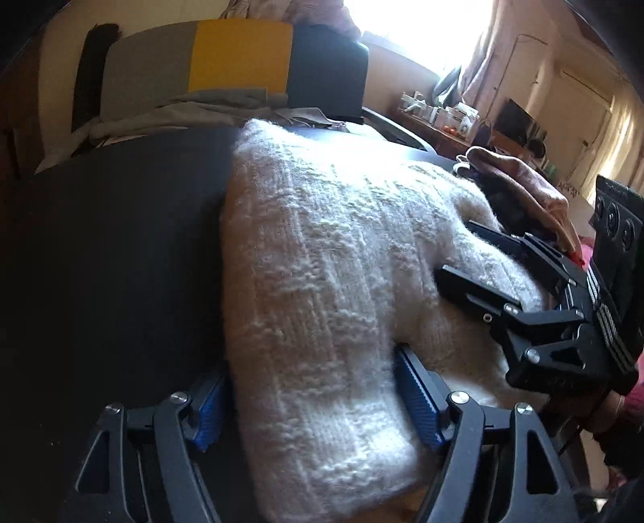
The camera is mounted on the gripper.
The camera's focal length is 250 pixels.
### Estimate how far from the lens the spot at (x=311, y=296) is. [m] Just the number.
0.097

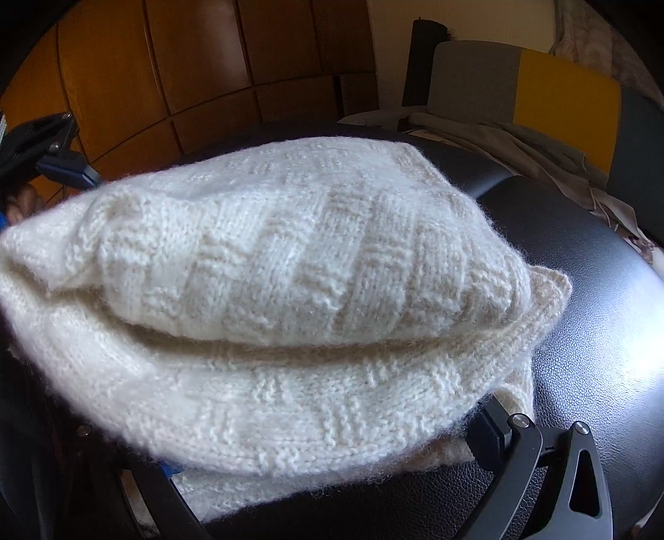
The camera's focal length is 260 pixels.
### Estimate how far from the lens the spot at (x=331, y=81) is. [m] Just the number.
0.970

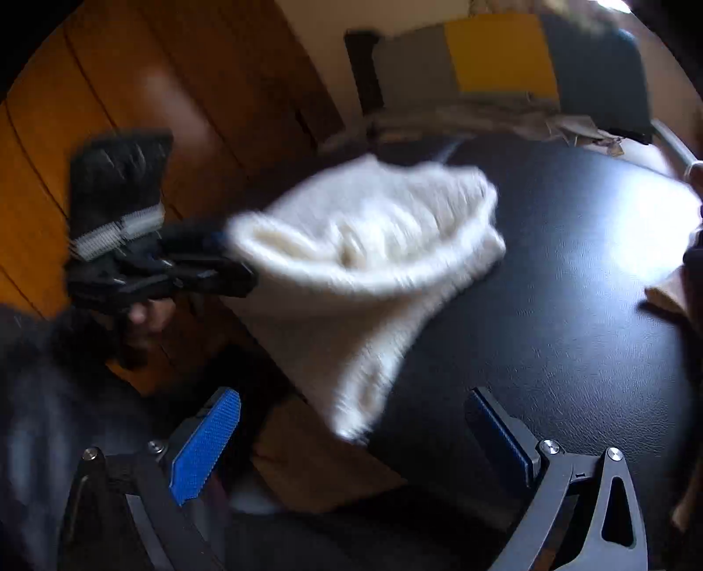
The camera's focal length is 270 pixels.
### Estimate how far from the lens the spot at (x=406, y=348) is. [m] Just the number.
0.185

